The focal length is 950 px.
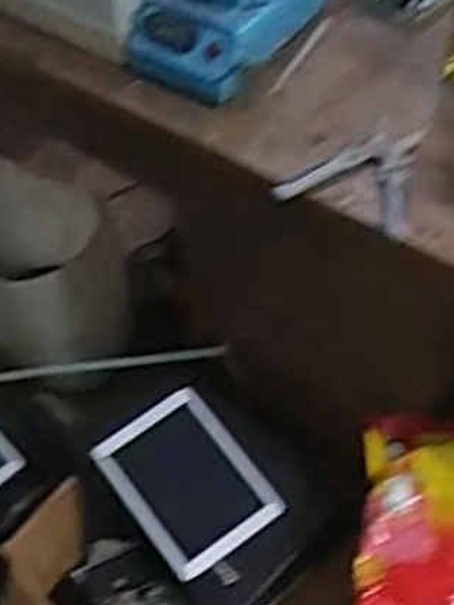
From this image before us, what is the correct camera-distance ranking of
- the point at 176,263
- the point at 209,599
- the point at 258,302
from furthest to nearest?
the point at 176,263 → the point at 258,302 → the point at 209,599

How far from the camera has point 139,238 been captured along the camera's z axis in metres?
1.764

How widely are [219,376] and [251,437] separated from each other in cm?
11.3

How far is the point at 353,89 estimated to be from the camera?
1086mm

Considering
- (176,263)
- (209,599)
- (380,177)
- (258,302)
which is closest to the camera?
(380,177)

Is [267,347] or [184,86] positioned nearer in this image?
[184,86]

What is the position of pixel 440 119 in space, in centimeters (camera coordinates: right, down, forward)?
(23.1, -19.7, 105.5)

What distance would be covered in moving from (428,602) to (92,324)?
0.720 meters

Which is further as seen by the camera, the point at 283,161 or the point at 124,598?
the point at 124,598

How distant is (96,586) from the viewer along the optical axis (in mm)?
1419

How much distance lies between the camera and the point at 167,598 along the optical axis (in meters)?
1.390

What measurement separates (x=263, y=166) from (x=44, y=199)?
58.2cm

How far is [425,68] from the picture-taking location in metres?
1.085

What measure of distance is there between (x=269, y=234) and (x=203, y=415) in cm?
27.5

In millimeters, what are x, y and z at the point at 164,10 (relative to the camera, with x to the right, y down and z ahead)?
(-69, -320, 1066)

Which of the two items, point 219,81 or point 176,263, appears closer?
point 219,81

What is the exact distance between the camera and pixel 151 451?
1343 mm

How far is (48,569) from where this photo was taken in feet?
4.491

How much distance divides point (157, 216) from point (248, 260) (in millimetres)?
392

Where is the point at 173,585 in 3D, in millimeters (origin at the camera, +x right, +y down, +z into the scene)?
(-80, 422, 1395)

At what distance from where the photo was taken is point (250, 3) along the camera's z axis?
105.1 centimetres

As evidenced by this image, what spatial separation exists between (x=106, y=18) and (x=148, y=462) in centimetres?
59.9

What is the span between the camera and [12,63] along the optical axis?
1.130 meters
